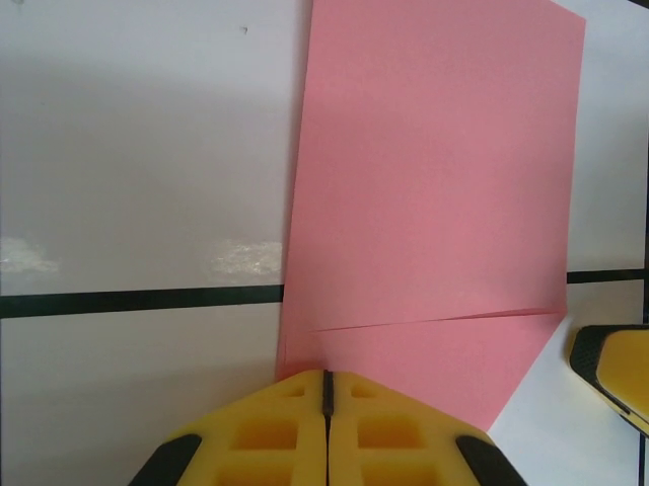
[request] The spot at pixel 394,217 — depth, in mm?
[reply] From the lens, the spot at pixel 394,217 is about 103 millimeters away.
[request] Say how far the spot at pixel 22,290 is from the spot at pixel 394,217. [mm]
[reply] The straight-line distance between the spot at pixel 22,290 and the spot at pixel 394,217 is 81 millimeters.
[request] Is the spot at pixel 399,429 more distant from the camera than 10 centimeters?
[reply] no
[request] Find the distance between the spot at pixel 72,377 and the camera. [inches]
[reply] Measured from the camera, the spot at pixel 72,377 is 2.9 inches away.
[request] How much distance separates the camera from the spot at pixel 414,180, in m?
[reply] In this image, the depth of the spot at pixel 414,180 is roughly 0.105 meters.
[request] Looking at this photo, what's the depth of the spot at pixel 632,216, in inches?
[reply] The spot at pixel 632,216 has a depth from the camera of 5.7 inches.
